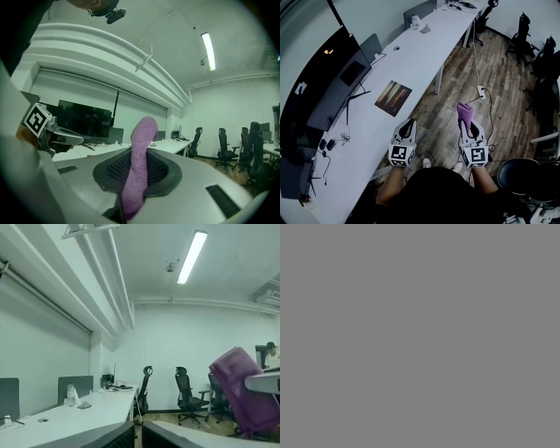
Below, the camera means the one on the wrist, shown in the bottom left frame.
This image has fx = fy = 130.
Operator: Judge whether the surface at (x=107, y=273) lies more than 20 feet away from the camera.
(A) Yes
(B) No
Robot: (B) No
Operator: Need depth of the surface at (x=211, y=388) from the camera.
(A) 13.0 feet
(B) 8.2 feet
Robot: (B) 8.2 feet
Operator: Camera-to-surface at (x=256, y=383) range?
(A) 0.5 feet
(B) 0.3 feet
(C) 1.1 feet
(D) 0.1 feet
Robot: (A) 0.5 feet
Operator: how far away is the cloth at pixel (x=245, y=390) from the camera in this shot
(A) 1.6 feet
(B) 0.3 feet
(C) 0.6 feet
(D) 1.0 feet
Robot: (C) 0.6 feet
Operator: Work out how far the cloth at pixel (x=245, y=390) is from the surface at (x=127, y=446).
(A) 1.1 feet
(B) 0.7 feet
(C) 1.8 feet
(D) 0.4 feet
Robot: (B) 0.7 feet
Operator: Tell me how far into the scene the surface at (x=186, y=425) sits, measured from the camera.
(A) 3.2 feet
(B) 6.8 feet
(C) 1.5 feet
(D) 0.7 feet
Robot: (B) 6.8 feet
Operator: Which is nearer to the camera, would you say: the surface at (x=127, y=446) or the surface at (x=111, y=362)?
(A) the surface at (x=111, y=362)
(B) the surface at (x=127, y=446)
Robot: (B) the surface at (x=127, y=446)
Operator: The surface at (x=160, y=376) is how far from the camera?
(A) 10.0 feet
(B) 6.2 feet
Robot: (A) 10.0 feet
